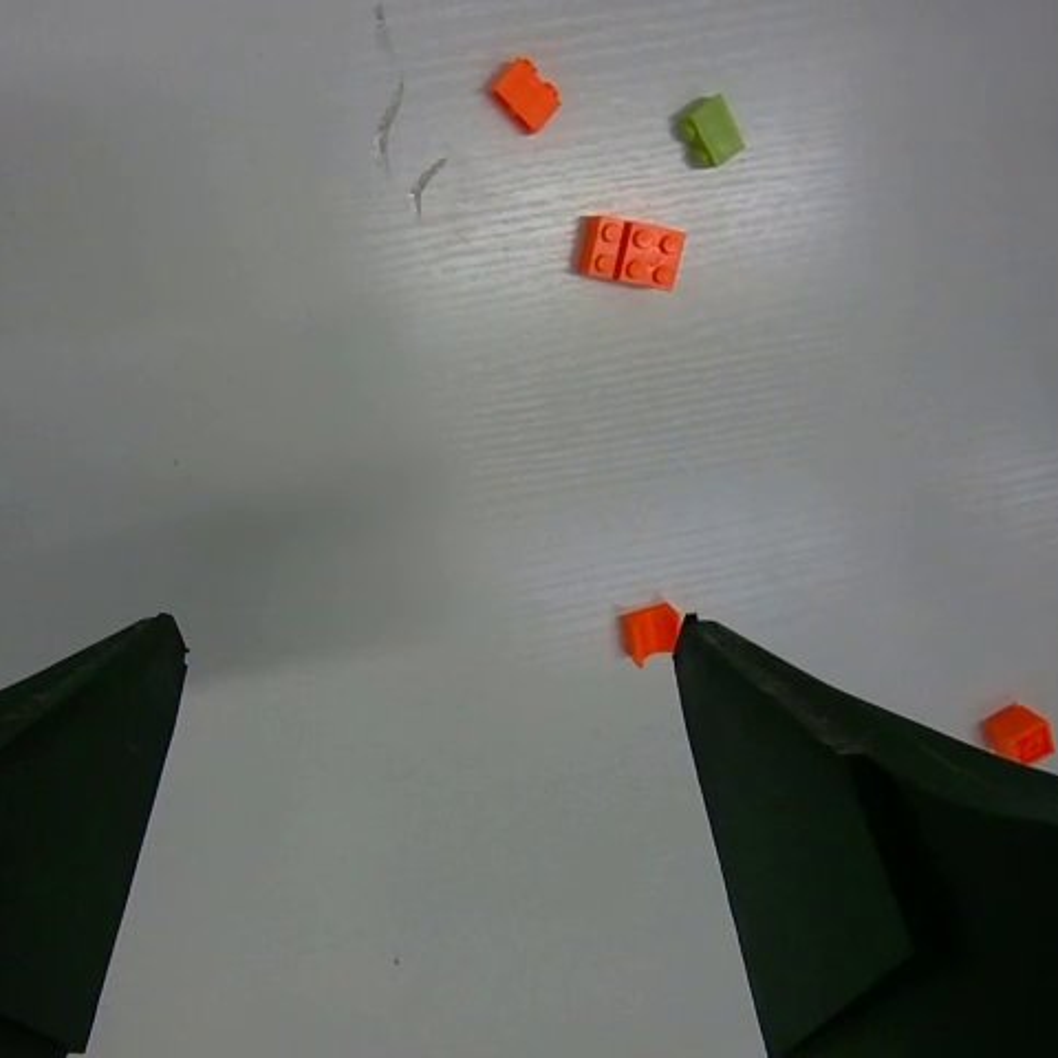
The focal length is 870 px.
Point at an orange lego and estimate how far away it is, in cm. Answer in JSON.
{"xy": [527, 98], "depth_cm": 21.8}
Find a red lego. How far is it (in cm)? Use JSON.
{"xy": [624, 252], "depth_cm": 23.2}
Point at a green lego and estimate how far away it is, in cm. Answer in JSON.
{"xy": [708, 126], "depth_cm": 22.9}
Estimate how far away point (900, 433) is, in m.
0.278
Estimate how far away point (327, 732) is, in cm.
27.2
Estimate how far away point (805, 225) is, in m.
0.249
